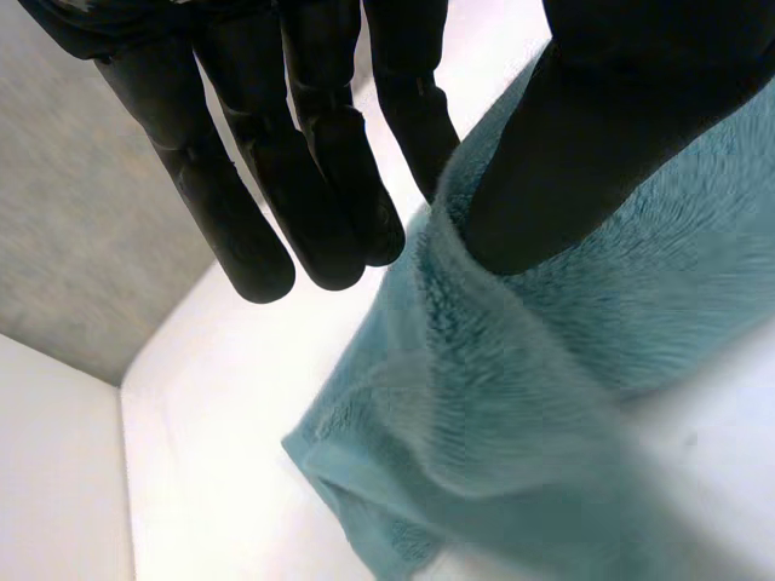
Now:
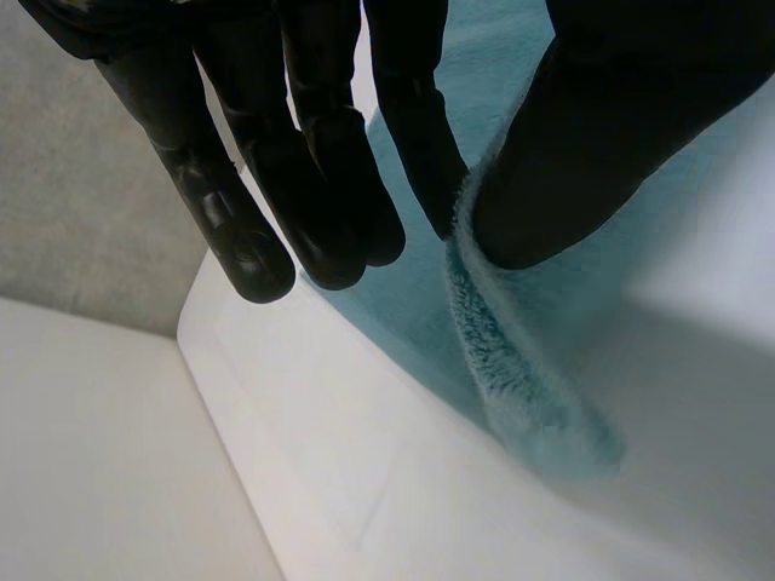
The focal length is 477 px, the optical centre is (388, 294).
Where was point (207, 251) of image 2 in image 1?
[184, 299]
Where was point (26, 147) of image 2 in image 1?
[18, 148]
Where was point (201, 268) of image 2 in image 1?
[170, 315]
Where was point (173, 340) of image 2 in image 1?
[115, 388]
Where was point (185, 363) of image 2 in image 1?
[122, 421]
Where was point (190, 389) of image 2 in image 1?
[117, 456]
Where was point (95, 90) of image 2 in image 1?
[113, 110]
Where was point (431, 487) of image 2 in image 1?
out of view
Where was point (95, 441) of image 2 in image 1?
out of view
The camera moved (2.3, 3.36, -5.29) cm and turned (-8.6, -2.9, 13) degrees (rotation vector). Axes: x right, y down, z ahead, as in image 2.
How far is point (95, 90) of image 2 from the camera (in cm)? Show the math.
Same point in image 1: (113, 110)
Lens distortion: small
With the camera's turn undone = (113, 110) rotated by (8.6, 2.9, -13) degrees = (86, 98)
Disparity in x = 86 − 95 = -9 px, too small to triangulate
Estimated depth ≈ 58.6 cm
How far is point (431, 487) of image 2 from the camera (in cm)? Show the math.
Same point in image 1: out of view, so can't triangulate
Estimated depth ≈ 27.0 cm
